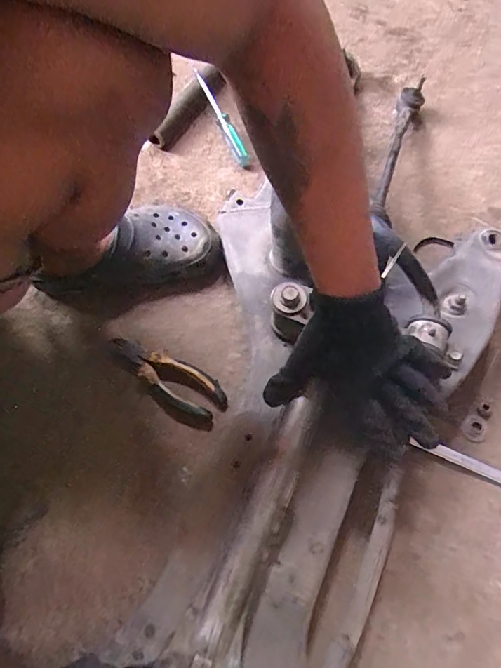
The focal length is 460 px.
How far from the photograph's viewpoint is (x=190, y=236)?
596 millimetres

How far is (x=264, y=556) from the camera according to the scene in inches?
16.37

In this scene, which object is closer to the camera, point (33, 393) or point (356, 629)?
point (356, 629)

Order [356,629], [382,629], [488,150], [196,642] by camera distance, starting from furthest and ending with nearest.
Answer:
1. [488,150]
2. [382,629]
3. [356,629]
4. [196,642]

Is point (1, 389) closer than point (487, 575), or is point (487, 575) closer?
point (487, 575)

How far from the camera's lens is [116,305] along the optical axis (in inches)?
23.69

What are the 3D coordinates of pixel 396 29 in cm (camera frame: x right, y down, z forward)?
(25.6, -53.2, 79.7)

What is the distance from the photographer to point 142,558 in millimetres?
506

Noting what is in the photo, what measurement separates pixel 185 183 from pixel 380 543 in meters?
0.54

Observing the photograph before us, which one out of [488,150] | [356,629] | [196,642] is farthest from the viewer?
[488,150]

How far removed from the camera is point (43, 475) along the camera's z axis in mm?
539

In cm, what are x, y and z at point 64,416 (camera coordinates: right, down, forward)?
(-22.7, 10.1, 55.8)

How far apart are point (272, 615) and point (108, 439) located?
268 millimetres

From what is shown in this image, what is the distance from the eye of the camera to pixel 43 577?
0.49m

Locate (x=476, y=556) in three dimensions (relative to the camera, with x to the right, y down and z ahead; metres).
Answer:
(0.245, 0.241, 0.495)

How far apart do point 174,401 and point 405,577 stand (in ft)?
1.06

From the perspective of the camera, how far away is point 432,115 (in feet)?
2.42

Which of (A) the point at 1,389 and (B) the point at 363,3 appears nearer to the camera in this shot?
(A) the point at 1,389

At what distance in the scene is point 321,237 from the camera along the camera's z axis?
346 mm

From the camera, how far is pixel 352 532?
1.653ft

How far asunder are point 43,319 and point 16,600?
0.32 meters

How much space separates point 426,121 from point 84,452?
696 mm

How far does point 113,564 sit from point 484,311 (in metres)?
0.50
